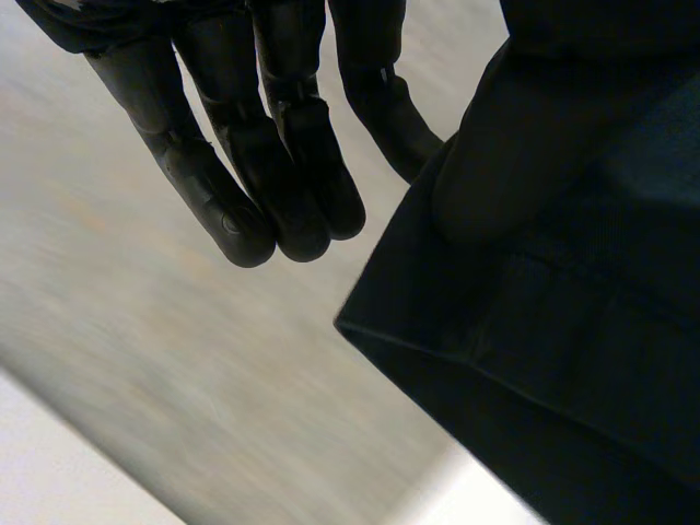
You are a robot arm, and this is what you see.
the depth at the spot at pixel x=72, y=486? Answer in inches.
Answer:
about 22.0 in
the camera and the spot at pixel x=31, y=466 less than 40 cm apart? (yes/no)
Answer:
no
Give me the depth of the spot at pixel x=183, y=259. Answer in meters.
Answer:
about 0.565 m
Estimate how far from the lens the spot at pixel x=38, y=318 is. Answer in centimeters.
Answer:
about 55.9 cm
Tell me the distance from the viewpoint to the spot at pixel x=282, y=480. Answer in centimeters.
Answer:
about 57.9 cm
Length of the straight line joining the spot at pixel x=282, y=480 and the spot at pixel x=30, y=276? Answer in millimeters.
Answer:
about 430 mm
